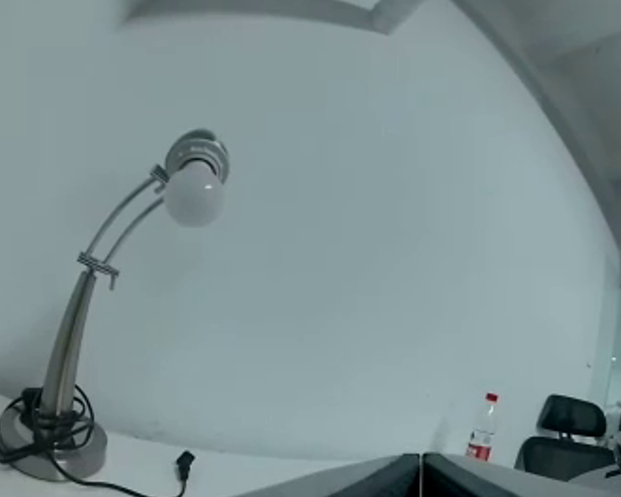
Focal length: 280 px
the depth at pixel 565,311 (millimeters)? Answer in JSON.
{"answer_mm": 936}
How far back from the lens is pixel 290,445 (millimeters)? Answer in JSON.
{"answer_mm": 506}
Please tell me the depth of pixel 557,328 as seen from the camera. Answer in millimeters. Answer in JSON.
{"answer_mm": 891}
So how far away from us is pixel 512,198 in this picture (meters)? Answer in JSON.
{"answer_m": 0.874}
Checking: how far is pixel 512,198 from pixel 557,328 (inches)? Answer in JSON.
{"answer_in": 25.3}
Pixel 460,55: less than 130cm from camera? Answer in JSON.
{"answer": true}
